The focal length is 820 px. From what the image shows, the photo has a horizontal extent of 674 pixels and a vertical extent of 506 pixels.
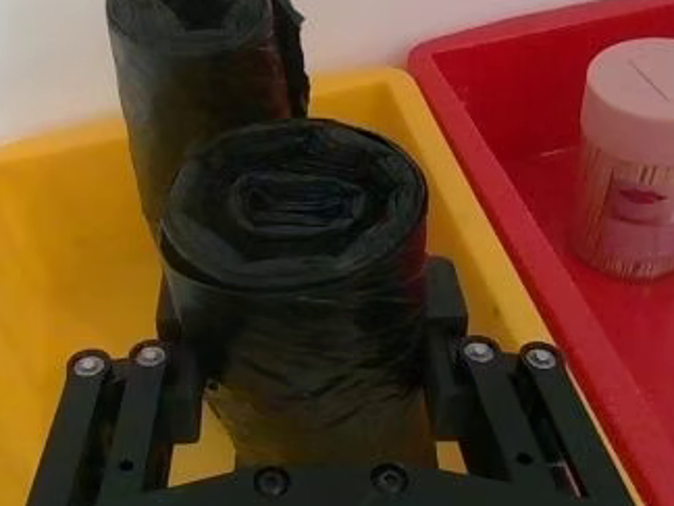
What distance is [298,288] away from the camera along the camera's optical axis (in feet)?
0.476

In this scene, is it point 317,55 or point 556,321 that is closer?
point 556,321

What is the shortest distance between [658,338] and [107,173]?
23.1 centimetres

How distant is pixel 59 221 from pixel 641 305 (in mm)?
245

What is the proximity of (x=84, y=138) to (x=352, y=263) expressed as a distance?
215mm

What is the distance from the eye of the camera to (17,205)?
33.3 cm

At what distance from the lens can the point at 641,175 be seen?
0.998 feet

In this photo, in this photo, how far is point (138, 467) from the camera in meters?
0.134

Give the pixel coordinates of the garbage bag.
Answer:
(292, 230)

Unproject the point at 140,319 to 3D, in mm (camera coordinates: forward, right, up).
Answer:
(341, -83, -28)

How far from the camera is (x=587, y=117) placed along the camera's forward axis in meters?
0.307

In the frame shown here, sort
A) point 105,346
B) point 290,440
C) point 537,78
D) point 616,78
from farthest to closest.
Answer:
point 537,78, point 105,346, point 616,78, point 290,440

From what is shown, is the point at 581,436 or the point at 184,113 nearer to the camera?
the point at 581,436

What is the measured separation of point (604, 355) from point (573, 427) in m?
0.093

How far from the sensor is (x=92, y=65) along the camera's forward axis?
1.021ft

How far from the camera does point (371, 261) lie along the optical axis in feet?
0.479

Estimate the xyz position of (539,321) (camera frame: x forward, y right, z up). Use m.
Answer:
(0.243, 0.059, -0.020)

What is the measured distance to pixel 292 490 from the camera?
11.4 cm
